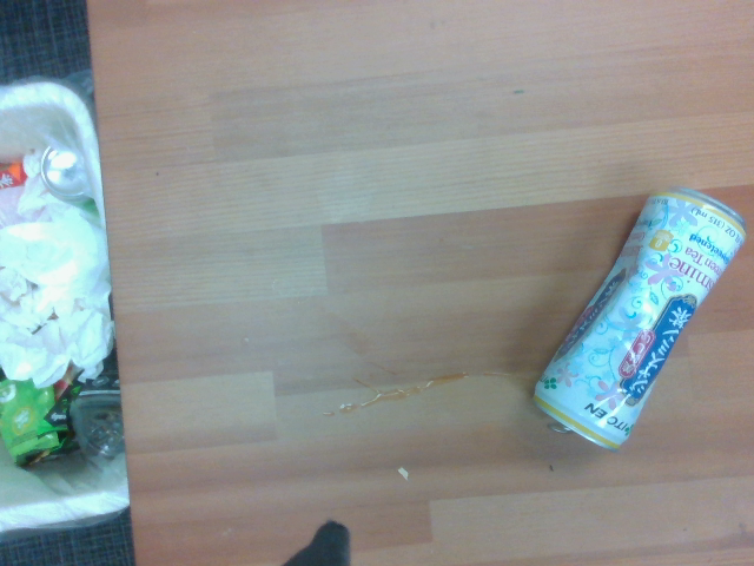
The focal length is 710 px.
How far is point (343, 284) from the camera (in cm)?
42.8
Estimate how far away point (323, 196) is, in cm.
43.0
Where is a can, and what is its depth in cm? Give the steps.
Position in the image: (595, 386)
Opposite edges: (571, 429), (708, 197)
Apparent size = sqrt((708 - 571)^2 + (429 - 197)^2) = 269 px
Actual size ≈ 13.9 cm
Depth = focal length * actual size / apparent size = 710 * 13.9 / 269 = 36.7 cm
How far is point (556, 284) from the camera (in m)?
0.422
